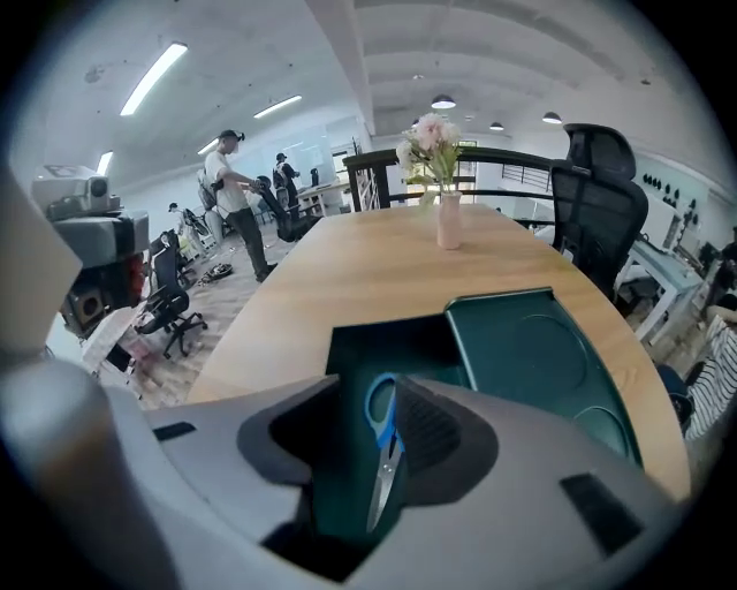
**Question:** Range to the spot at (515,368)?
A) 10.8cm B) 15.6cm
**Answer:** A)

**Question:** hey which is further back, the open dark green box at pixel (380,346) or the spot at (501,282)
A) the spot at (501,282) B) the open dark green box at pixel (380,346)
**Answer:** A)

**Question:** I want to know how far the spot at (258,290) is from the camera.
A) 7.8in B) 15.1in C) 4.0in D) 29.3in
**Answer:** B)

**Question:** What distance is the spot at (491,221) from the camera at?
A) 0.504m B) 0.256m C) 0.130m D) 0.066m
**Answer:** A)

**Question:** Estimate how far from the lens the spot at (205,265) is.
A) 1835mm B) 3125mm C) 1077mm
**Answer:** B)

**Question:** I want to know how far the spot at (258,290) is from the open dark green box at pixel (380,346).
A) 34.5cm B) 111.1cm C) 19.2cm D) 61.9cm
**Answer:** A)

